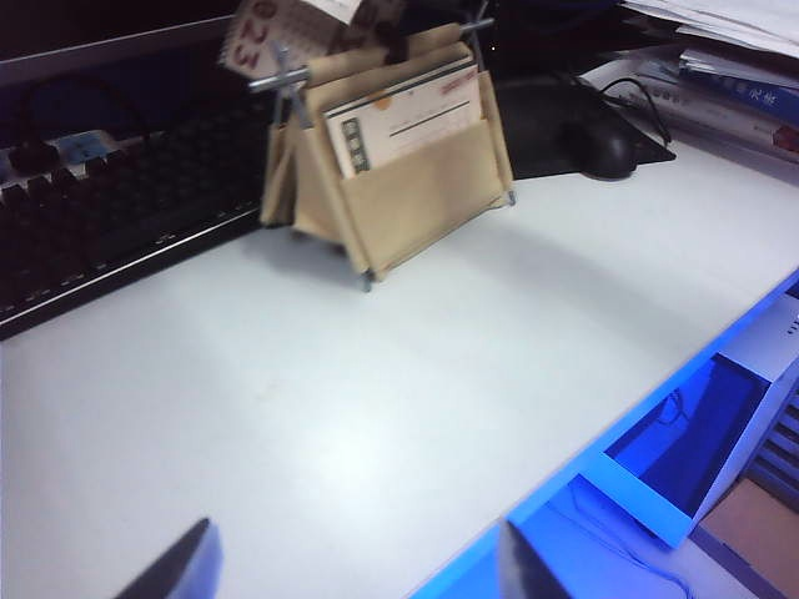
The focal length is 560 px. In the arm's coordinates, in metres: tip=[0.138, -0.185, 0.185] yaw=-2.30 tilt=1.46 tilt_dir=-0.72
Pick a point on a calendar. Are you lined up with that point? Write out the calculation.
Calendar: at (395, 137)
Where the gripper would land if lowered straight down: below the picture
Offset right in the picture ≈ -0.010 m
Offset up in the picture ≈ 0.344 m
Picture right, in the arm's axes = (cos(yaw), sin(yaw)) = (cos(-2.30), sin(-2.30)) = (-0.666, -0.746)
Picture up, in the arm's axes = (-sin(yaw), cos(yaw)) = (0.746, -0.666)
Move = offset right × picture right + offset up × picture up = -0.010 × (-0.666, -0.746) + 0.344 × (0.746, -0.666) = (0.263, -0.222) m
New position = tip + move = (0.138, -0.185) + (0.263, -0.222) = (0.401, -0.407) m
Distance to move = √(0.263² + (-0.222)²) = 0.344 m
Lined up (within 0.02 m)? 0.344 ≥ 0.02, so no
